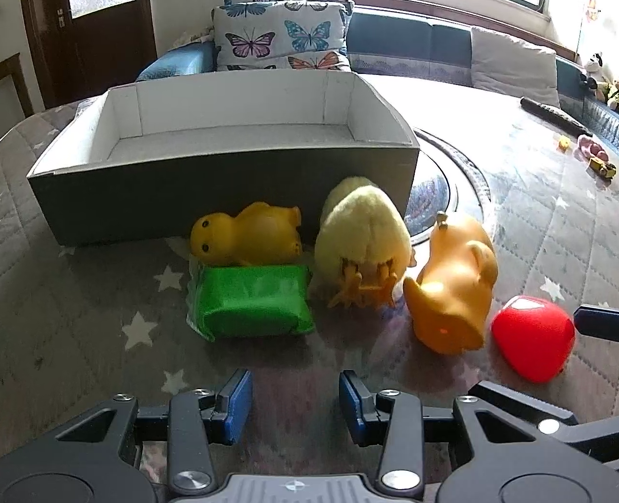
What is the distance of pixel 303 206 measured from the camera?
249mm

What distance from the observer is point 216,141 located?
0.36 meters

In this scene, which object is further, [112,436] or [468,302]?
[468,302]

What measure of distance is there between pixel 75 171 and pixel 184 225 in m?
0.09

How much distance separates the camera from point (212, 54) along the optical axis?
1.46 meters

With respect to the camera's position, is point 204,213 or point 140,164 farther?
point 204,213

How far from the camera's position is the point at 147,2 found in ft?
4.88

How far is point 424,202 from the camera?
30.6 cm

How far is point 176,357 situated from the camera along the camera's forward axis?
18.3 centimetres

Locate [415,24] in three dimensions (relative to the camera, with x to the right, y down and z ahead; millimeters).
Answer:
(571, -1236, 1582)

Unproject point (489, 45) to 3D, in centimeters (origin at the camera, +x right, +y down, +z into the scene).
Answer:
(99.7, -117.6, 156.9)

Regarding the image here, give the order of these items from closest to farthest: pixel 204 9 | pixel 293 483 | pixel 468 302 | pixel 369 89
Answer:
pixel 293 483
pixel 468 302
pixel 369 89
pixel 204 9

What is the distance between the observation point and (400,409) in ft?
0.30

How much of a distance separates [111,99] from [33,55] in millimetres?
2257

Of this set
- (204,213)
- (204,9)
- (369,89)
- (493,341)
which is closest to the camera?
(493,341)

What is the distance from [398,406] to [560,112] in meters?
0.81

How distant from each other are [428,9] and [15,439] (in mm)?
2532

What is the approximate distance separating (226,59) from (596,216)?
1572 mm

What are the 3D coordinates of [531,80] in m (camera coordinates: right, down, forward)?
(1.261, -1.012, 1.584)

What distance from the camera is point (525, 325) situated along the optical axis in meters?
0.18

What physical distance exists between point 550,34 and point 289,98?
3.02 metres

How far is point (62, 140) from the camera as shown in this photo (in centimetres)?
24.5

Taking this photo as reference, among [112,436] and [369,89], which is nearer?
[112,436]
